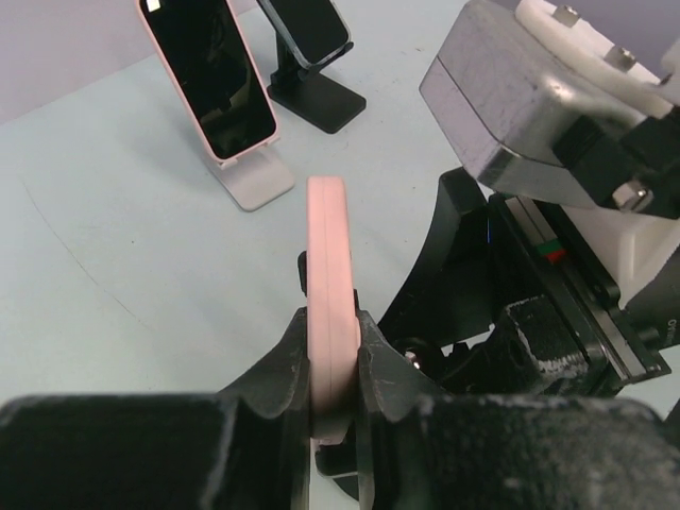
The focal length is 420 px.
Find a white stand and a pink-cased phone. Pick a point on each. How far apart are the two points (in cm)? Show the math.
White stand: pixel (256, 177), depth ≈ 44.9 cm
Pink-cased phone: pixel (334, 334), depth ≈ 10.7 cm
Difference across the image ≈ 14.0 cm
Depth difference = 44.9 - 10.7 = 34.2 cm
Straight-line distance = √(difference across the image² + depth difference²) = √(14.0² + 34.2²) = 37.0 cm
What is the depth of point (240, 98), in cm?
38.7
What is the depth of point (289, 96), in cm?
51.5
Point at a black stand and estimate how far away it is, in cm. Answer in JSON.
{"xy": [303, 90], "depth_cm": 51.9}
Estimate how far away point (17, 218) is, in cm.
42.9
